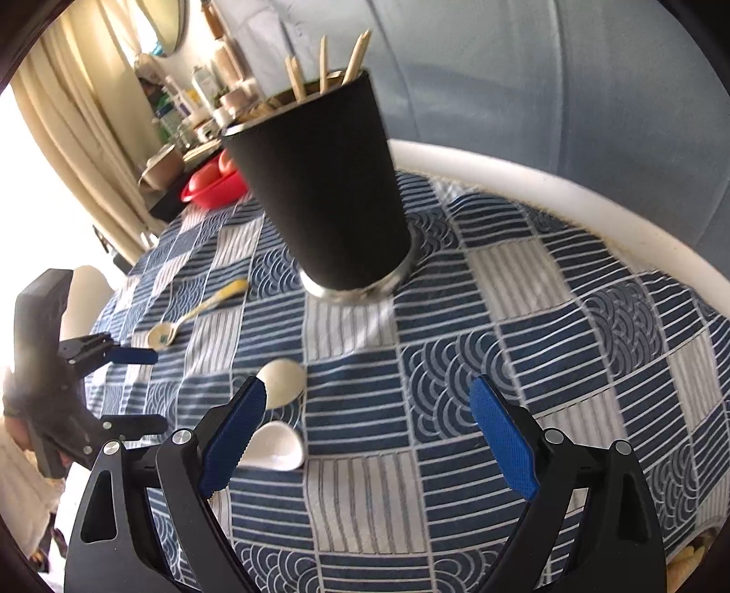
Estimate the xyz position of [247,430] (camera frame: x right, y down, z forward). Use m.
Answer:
(-0.043, 0.047, 0.089)

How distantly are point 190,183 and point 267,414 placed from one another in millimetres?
452

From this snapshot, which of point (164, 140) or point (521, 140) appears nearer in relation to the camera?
point (521, 140)

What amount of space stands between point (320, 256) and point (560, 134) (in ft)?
0.893

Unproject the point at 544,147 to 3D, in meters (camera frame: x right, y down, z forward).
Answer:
(0.196, -0.170, 0.225)

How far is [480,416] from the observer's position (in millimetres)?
98

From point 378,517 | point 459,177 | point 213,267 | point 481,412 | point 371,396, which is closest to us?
point 481,412

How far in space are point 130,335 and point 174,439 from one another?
38.2cm

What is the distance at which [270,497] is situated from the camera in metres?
0.159

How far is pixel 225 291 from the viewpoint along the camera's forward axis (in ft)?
0.922

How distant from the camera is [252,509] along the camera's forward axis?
0.510ft

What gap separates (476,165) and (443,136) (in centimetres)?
6.2

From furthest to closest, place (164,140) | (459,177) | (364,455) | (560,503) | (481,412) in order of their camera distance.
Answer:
(164,140)
(459,177)
(364,455)
(481,412)
(560,503)

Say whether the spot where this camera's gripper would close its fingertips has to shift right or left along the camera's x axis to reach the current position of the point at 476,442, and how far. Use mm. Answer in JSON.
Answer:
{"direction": "right", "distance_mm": 69}

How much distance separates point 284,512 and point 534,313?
232 millimetres

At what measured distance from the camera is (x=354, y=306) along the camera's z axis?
23.3cm

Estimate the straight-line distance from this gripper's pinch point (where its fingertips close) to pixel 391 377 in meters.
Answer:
0.066

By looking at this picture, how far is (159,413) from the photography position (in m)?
0.225

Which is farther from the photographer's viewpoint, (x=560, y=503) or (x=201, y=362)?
(x=201, y=362)

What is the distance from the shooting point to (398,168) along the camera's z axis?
33.6 centimetres

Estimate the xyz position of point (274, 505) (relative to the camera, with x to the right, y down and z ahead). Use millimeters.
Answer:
(-64, 145, 155)

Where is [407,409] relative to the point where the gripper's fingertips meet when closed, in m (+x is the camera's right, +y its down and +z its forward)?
(0.027, 0.034, 0.046)

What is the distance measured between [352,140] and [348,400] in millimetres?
168

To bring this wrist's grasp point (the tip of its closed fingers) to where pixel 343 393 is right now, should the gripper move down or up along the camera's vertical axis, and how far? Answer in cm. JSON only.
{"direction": "down", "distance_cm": 2.8}

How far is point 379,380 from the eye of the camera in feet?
0.630

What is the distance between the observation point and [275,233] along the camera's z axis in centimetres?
32.7

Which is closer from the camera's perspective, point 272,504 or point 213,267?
point 272,504
